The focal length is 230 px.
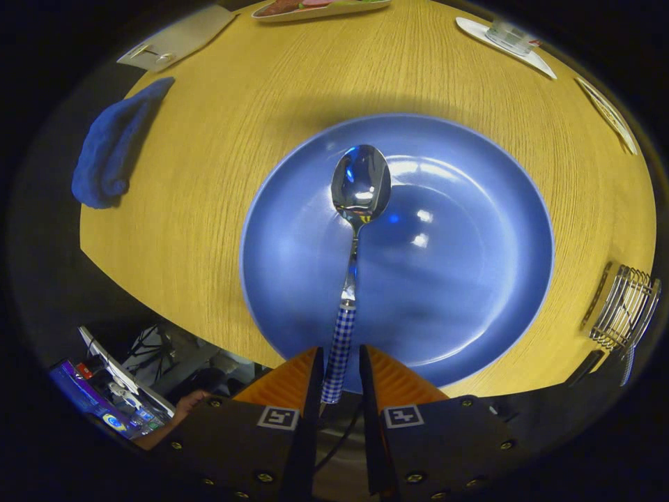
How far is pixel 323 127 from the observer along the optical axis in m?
0.142

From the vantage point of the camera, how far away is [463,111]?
119 millimetres

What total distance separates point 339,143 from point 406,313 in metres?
0.135

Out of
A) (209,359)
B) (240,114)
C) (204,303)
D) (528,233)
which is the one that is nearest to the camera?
(528,233)

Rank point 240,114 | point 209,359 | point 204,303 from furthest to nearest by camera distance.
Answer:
point 209,359 → point 204,303 → point 240,114

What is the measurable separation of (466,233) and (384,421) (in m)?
0.132

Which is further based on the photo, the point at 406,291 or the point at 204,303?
the point at 204,303

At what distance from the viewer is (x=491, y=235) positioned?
5.03 inches

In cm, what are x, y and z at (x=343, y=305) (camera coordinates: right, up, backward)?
(0.6, -3.9, -14.1)

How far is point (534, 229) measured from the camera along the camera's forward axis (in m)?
0.109

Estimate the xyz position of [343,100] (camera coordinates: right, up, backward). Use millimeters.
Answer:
(5, 129, -135)

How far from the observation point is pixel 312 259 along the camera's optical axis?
0.494 feet

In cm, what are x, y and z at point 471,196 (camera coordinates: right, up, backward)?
(8.9, 4.2, -12.6)

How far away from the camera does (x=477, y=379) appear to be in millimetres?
152

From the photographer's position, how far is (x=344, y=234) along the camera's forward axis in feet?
0.476

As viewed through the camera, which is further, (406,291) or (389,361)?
(406,291)

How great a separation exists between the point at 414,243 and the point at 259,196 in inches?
3.95

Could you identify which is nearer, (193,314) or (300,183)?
(300,183)

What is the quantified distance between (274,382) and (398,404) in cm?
6.1

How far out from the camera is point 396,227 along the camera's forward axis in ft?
0.460

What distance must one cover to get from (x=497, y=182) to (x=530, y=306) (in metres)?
0.102

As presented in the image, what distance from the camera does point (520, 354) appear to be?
14.3 cm

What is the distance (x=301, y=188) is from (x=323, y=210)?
0.021 meters
